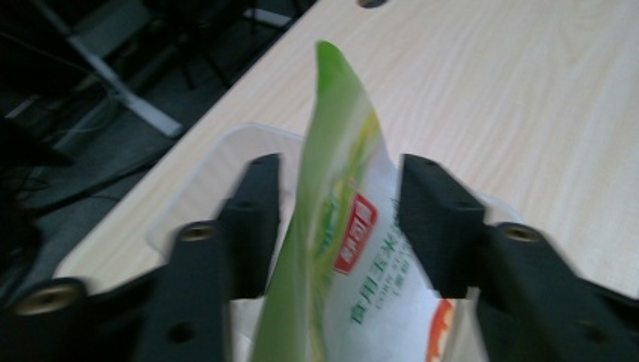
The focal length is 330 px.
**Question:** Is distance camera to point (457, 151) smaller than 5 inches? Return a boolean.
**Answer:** false

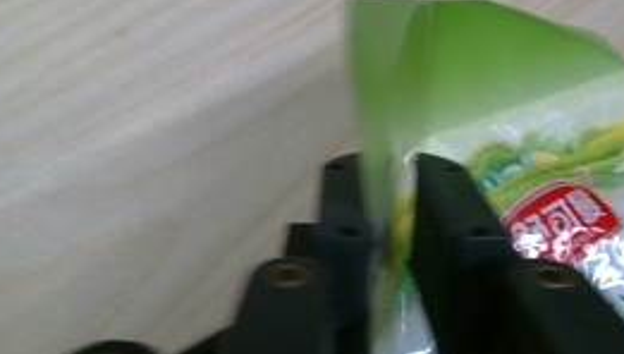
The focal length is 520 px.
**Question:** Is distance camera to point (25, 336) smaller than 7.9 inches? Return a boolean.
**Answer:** true

